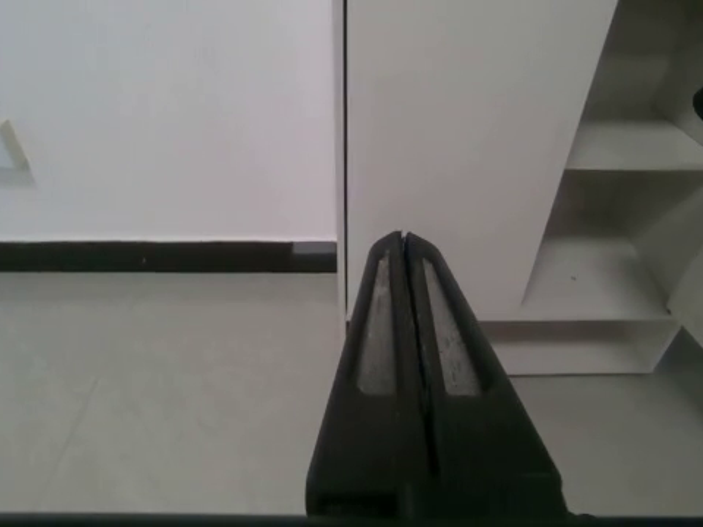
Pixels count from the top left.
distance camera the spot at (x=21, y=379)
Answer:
785 mm
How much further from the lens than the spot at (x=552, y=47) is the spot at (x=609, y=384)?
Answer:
341 mm
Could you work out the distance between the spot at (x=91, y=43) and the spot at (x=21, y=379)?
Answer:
552 mm
